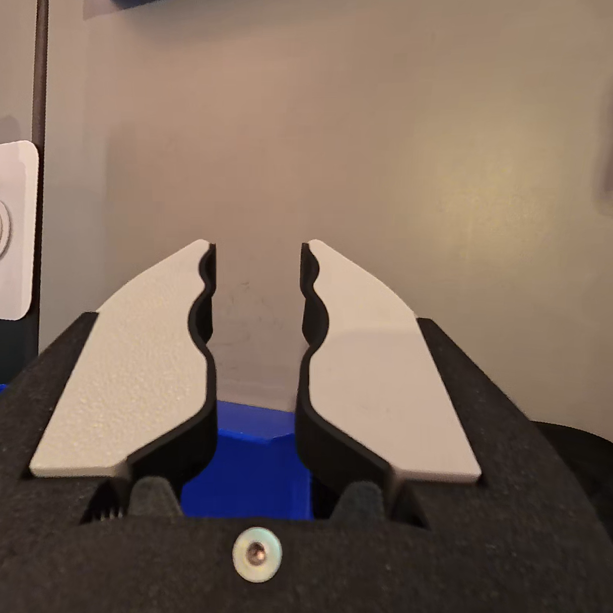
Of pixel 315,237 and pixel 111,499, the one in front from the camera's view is pixel 111,499.
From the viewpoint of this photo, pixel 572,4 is 291 millimetres away.
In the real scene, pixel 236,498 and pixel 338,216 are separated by 273 millimetres, point to point.
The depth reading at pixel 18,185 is 462 millimetres.
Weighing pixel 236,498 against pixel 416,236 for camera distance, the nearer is pixel 416,236.
